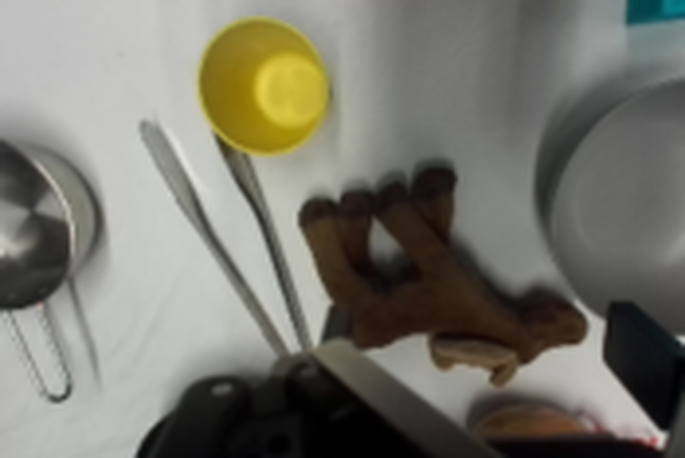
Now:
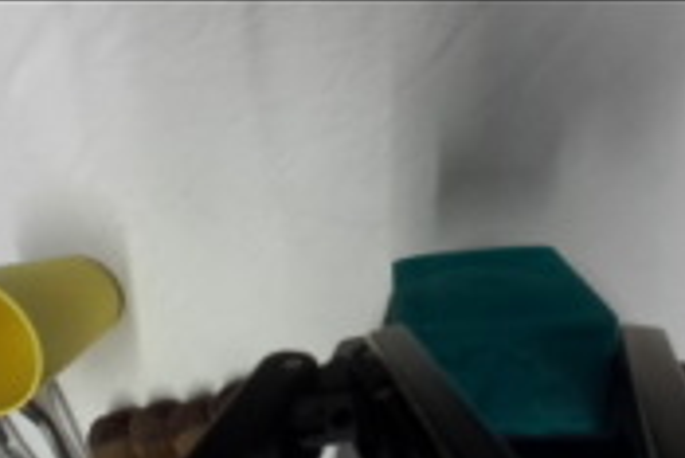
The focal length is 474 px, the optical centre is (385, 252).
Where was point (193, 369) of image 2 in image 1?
[387, 160]
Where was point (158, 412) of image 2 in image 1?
[357, 195]
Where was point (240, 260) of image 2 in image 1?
[440, 55]
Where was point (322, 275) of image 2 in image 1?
[511, 69]
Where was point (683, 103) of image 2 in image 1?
out of view
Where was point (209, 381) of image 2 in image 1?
[400, 171]
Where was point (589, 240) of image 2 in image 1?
out of view
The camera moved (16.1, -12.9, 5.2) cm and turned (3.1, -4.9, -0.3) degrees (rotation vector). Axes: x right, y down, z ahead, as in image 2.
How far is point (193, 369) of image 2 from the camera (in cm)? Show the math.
Same point in image 1: (387, 160)
Lens distortion: small
With the camera's turn undone = (387, 160) rotated by (-3.1, 4.9, 0.3) degrees = (428, 186)
Parallax in x = 428 - 193 = 235 px
Pixels from centre = 428 - 385 = 43 px
Depth = (focal length · move right - pixels from centre · move ahead) / parallax = (474 · 16.1 - 43 · 5.2) / 235 = (7631.4 - 223.6) / 235 = 7407.8 / 235 = 31.5 cm
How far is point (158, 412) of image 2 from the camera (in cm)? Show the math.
Same point in image 1: (357, 195)
Lens distortion: small
With the camera's turn undone = (357, 195) rotated by (-3.1, 4.9, 0.3) degrees = (398, 221)
Parallax in x = 398 - 158 = 240 px
Pixels from centre = 398 - 385 = 13 px
Depth = (focal length · move right - pixels from centre · move ahead) / parallax = (474 · 16.1 - 13 · 5.2) / 240 = (7631.4 - 67.6) / 240 = 7563.8 / 240 = 31.5 cm
